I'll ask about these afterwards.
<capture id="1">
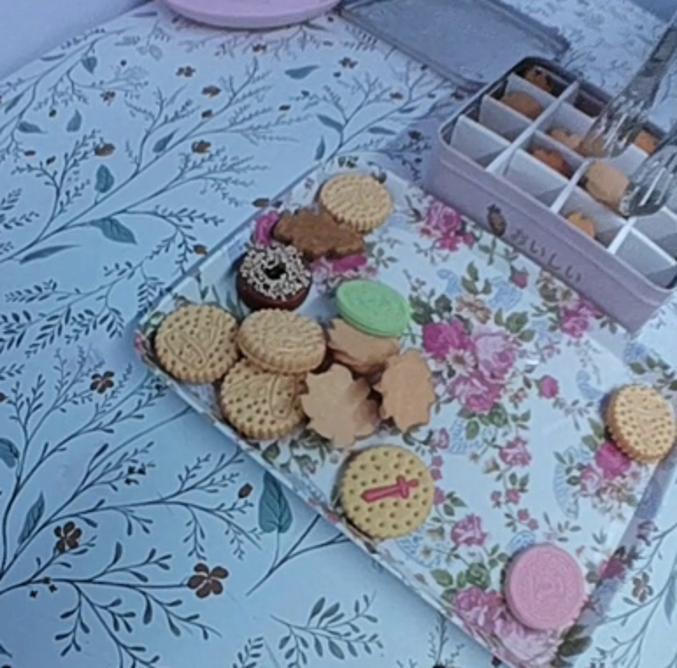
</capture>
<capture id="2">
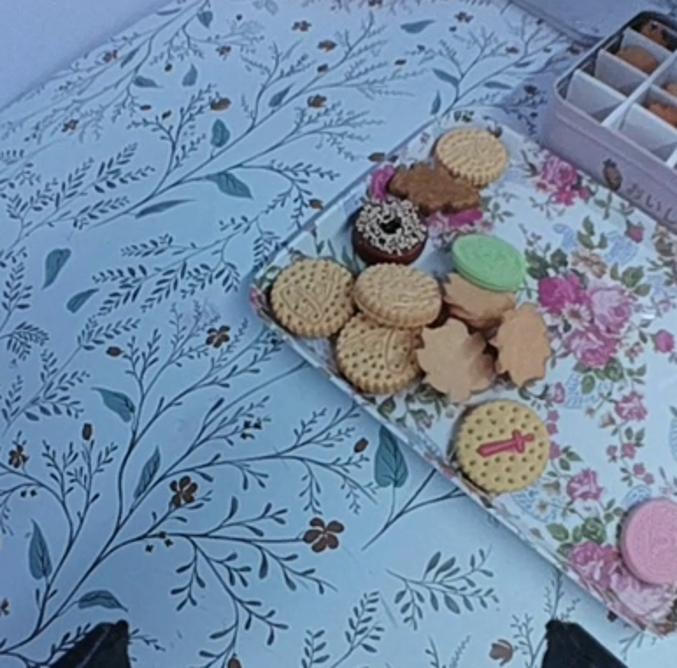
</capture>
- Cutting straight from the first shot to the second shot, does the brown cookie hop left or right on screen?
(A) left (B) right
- B
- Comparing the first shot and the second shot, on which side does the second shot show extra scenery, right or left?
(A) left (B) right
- A
